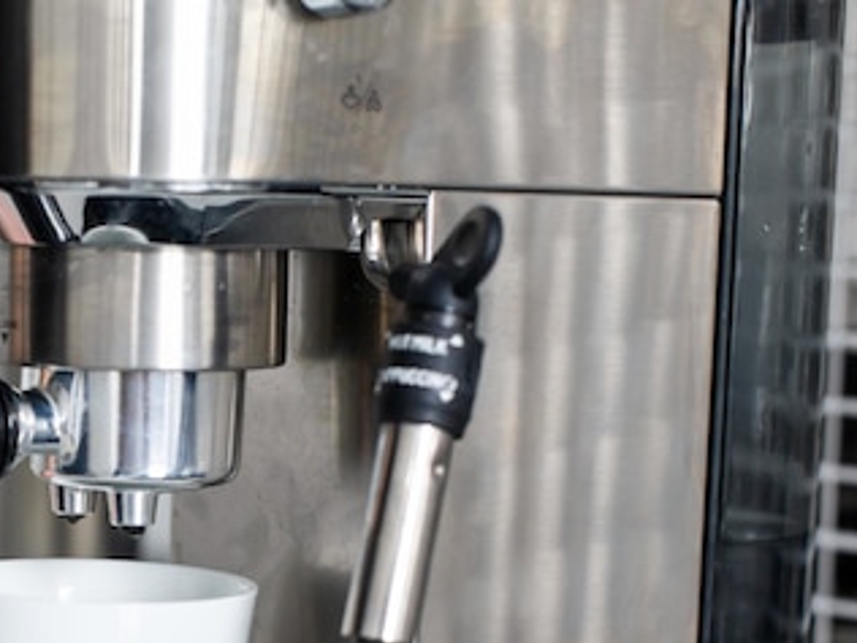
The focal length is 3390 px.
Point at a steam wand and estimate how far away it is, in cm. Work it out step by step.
Pixel: (419, 430)
Endpoints: (375, 641), (478, 207)
Size in the image = √((478 - 375)² + (641 - 207)²) = 446 px
Physical size ≈ 11.1 cm
Distance from the camera = focal length · physical size / size in the image = 3390 · 11.1 / 446 = 84.4 cm
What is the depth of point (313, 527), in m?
0.964
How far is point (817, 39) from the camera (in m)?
0.998
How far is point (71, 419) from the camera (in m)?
0.913
